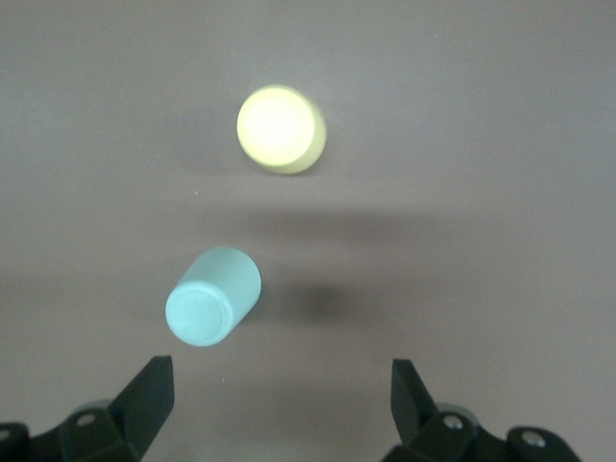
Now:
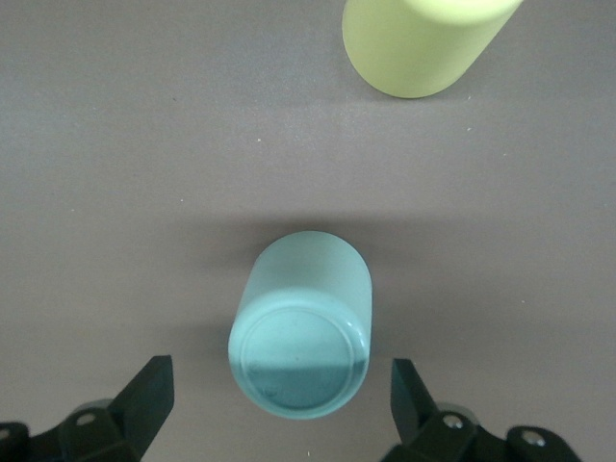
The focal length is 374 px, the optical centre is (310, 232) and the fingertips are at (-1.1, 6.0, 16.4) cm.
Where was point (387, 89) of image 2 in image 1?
[270, 170]
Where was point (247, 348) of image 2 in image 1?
[174, 307]
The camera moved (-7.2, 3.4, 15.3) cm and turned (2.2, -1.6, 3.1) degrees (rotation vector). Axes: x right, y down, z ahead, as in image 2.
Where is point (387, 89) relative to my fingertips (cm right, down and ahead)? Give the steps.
Same point in image 1: (270, 170)
Lens distortion: small
Without the rotation = (270, 170) rotated by (-2.2, 1.6, -3.1) degrees = (278, 187)
Shift in x = 278 - 387 = -109 px
Pixels from centre = 278 - 310 = -32 px
Depth = (focal length * move right - pixels from centre * move ahead) / shift = (374 * (-7.2) - (-32) * 15.3) / (-109) = (-2692.8 - (-489.6)) / (-109) = -2203.2 / (-109) = 20.2 cm
Right of the camera = (x - centre x) * depth / focal length = (387 - 310) * 20.2 / 374 = 4.2 cm
Down from the camera = (y - centre y) * depth / focal length = (89 - 232) * 20.2 / 374 = -7.7 cm
From the fingertips = (right, down, depth) - fingertips = (4.2, -7.7, 20.2) - (-1.1, 6.0, 16.4) = (5.3, -13.7, 3.8) cm
Would closing now pinch that exact spot? no
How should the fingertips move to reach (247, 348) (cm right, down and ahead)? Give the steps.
Same point in image 1: (174, 307)
Lens distortion: small
Without the rotation = (174, 307) rotated by (-2.2, 1.6, -3.1) degrees = (189, 328)
Shift in x = 189 - 247 = -58 px
Pixels from centre = 189 - 310 = -121 px
Depth = (focal length * move right - pixels from centre * move ahead) / shift = (374 * (-7.2) - (-121) * 15.3) / (-58) = (-2692.8 - (-1851.3)) / (-58) = -841.5 / (-58) = 14.5 cm
Right of the camera = (x - centre x) * depth / focal length = (247 - 310) * 14.5 / 374 = -2.4 cm
Down from the camera = (y - centre y) * depth / focal length = (348 - 232) * 14.5 / 374 = 4.5 cm
From the fingertips = (right, down, depth) - fingertips = (-2.4, 4.5, 14.5) - (-1.1, 6.0, 16.4) = (-1.3, -1.5, -1.9) cm
Would closing now pinch that exact spot? maybe
